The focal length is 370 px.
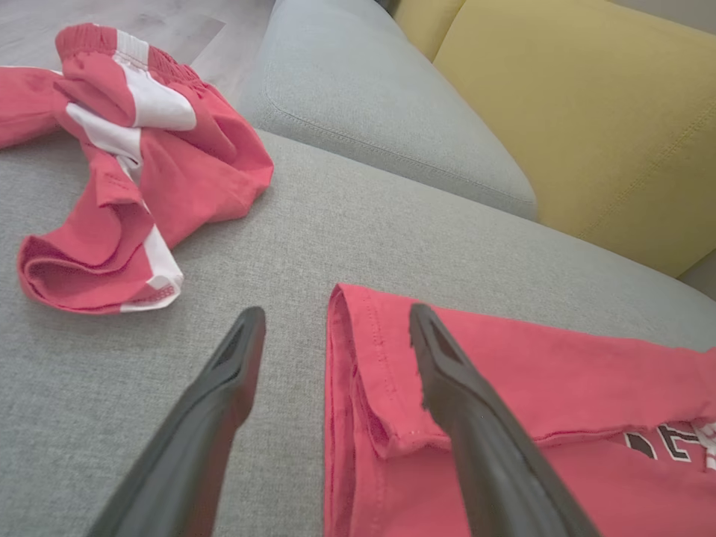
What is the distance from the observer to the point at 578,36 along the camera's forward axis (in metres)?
0.803

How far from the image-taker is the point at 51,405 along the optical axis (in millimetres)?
127

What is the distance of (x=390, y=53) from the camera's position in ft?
3.233

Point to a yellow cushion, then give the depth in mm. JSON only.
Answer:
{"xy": [604, 112], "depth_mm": 685}

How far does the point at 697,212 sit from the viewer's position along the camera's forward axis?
0.639 meters

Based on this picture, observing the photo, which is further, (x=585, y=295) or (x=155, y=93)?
(x=585, y=295)

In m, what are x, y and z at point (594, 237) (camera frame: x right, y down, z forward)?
(0.427, -0.056, 0.680)

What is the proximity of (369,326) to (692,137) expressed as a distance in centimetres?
66.4

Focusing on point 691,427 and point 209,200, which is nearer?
point 209,200

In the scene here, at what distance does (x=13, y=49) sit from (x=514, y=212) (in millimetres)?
1424

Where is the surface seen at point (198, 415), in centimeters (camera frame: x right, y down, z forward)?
(-3.0, 2.8, 6.5)

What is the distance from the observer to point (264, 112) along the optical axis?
1.767 feet

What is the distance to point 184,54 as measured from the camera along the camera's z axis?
1.427 meters

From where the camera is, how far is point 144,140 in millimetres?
178

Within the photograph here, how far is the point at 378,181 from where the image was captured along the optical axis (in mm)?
384

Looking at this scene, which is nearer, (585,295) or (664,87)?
(585,295)

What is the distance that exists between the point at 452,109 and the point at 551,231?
452 mm

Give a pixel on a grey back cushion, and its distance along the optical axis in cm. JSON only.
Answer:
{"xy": [365, 97], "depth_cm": 62.5}

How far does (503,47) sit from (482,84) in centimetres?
10.1
